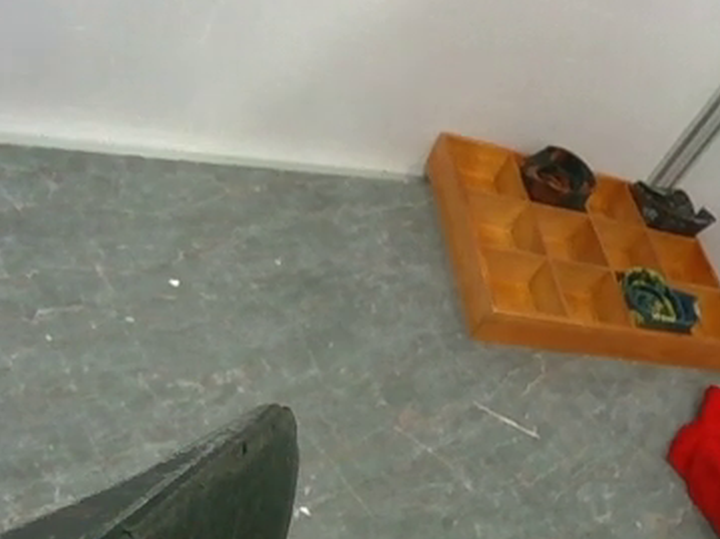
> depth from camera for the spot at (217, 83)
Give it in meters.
About 0.845m
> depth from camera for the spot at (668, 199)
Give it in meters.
About 1.039m
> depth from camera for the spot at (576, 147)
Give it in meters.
About 1.056m
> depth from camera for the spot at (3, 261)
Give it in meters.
About 0.718m
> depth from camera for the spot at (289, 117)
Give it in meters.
About 0.900m
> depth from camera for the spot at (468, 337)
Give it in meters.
About 0.838m
